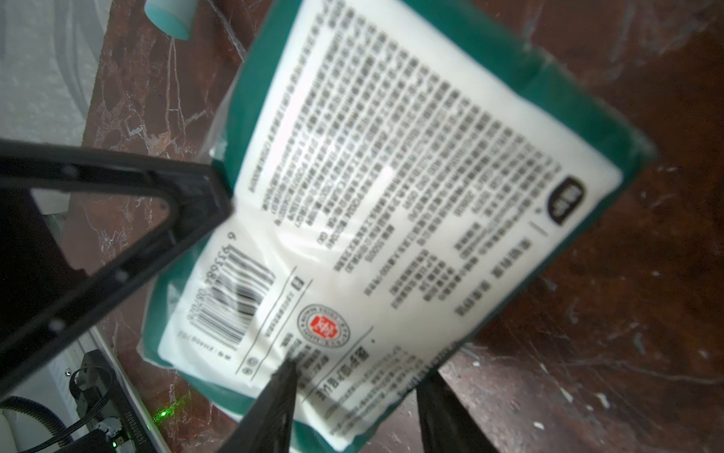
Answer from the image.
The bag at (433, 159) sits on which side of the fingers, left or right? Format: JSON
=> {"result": "right"}
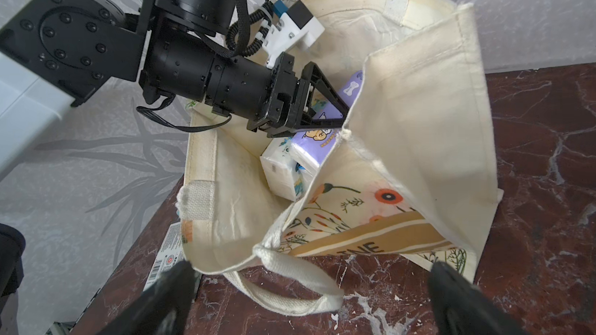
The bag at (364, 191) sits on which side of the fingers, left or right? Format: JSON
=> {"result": "right"}
